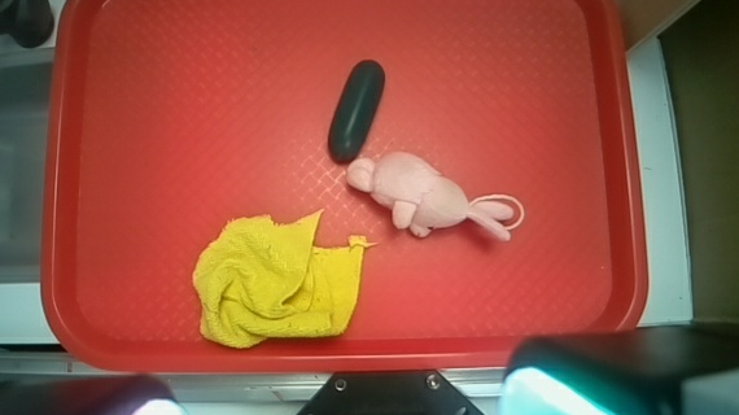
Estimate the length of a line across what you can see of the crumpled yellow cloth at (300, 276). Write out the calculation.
Real size ≈ 11.3 cm
Edges: (194, 289), (360, 269)
Size in pixels = sqrt((360 - 194)^2 + (289 - 269)^2) = 167 px
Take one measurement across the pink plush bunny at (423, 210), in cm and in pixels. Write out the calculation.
Real size ≈ 4.3 cm
Edges: (411, 233), (443, 175)
Size in pixels = sqrt((443 - 411)^2 + (233 - 175)^2) = 66 px
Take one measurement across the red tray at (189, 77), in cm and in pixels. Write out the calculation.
Real size ≈ 42.1 cm
Edges: (47, 160), (634, 156)
Size in pixels = sqrt((634 - 47)^2 + (160 - 156)^2) = 587 px
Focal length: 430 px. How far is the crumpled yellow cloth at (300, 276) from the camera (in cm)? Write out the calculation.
Distance from the camera = focal length * real size / size in pixels = 430 * 11.3 / 167 = 29.1 cm
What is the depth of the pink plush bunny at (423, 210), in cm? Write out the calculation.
Distance from the camera = focal length * real size / size in pixels = 430 * 4.3 / 66 = 28.0 cm
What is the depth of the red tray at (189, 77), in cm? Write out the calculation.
Distance from the camera = focal length * real size / size in pixels = 430 * 42.1 / 587 = 30.8 cm
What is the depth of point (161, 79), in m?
0.310
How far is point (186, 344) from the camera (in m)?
0.293
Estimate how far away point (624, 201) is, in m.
0.298
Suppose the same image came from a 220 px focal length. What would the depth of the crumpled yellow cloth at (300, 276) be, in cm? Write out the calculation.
Distance from the camera = focal length * real size / size in pixels = 220 * 11.3 / 167 = 14.9 cm
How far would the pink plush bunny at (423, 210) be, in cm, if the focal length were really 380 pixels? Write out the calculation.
Distance from the camera = focal length * real size / size in pixels = 380 * 4.3 / 66 = 24.8 cm
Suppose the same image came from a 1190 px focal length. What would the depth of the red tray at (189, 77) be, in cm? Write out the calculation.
Distance from the camera = focal length * real size / size in pixels = 1190 * 42.1 / 587 = 85.3 cm
